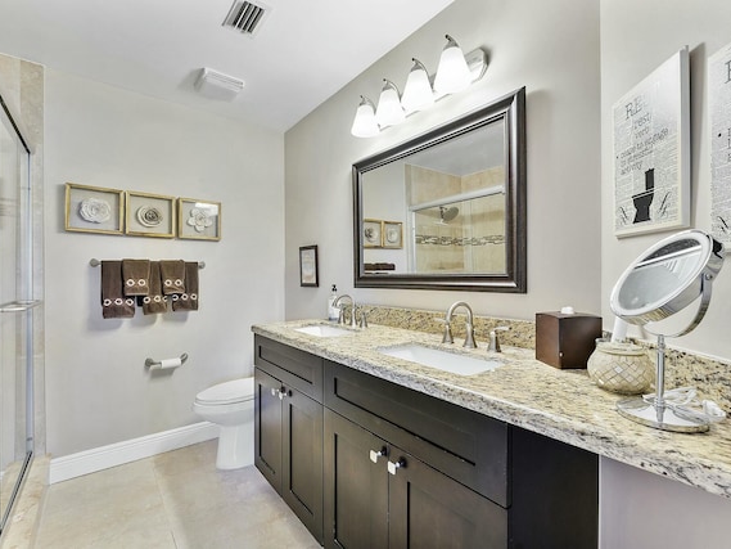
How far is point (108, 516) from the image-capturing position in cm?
181

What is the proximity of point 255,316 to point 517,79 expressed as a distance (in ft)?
7.80

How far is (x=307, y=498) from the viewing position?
1562 millimetres

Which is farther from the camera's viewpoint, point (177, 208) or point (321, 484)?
point (177, 208)

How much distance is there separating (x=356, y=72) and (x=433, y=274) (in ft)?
4.44

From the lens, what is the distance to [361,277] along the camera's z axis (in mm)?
2208

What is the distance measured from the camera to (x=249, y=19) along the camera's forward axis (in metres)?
1.73

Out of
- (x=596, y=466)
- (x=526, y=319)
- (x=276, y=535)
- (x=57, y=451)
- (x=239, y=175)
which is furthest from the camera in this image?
(x=239, y=175)

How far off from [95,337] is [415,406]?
7.22 feet

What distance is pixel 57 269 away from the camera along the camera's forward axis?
2.16 meters

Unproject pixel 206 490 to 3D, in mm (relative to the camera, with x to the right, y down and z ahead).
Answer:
(-878, 1192, 2003)

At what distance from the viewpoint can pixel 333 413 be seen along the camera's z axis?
1.38 metres

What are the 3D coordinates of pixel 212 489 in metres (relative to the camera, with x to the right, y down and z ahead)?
(-0.85, 1.19, 2.01)

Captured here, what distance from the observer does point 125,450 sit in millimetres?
2324

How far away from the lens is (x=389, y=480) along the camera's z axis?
3.67 ft

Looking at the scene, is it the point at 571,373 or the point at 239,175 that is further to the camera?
the point at 239,175

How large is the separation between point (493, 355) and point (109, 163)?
2.52 metres

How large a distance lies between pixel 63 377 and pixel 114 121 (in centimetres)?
161

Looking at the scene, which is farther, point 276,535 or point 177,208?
point 177,208

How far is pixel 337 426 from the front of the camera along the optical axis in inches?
53.5

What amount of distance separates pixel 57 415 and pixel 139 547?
3.51 feet

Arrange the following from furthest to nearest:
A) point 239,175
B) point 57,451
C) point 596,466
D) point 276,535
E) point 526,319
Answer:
1. point 239,175
2. point 57,451
3. point 276,535
4. point 526,319
5. point 596,466

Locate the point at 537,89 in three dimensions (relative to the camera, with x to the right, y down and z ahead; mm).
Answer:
(640, -686, 1328)
